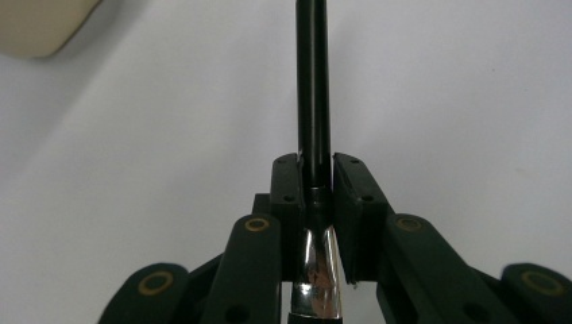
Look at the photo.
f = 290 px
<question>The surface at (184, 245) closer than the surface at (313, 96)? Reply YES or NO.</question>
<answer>NO</answer>
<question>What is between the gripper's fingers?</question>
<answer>A glossy dark rod with a shiny metal section is between the gripper's fingers.</answer>
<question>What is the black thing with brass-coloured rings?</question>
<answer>a robot gripper</answer>
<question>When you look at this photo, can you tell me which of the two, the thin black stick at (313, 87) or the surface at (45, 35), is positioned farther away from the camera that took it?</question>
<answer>the surface at (45, 35)</answer>
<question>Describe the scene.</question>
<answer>A black robot gripper is closed around a slim, dark rod with a shiny metal section. Behind it is a plain, pale surface. Part of a beige object shows in the top left corner.</answer>
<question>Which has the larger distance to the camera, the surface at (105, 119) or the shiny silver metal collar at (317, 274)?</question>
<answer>the surface at (105, 119)</answer>
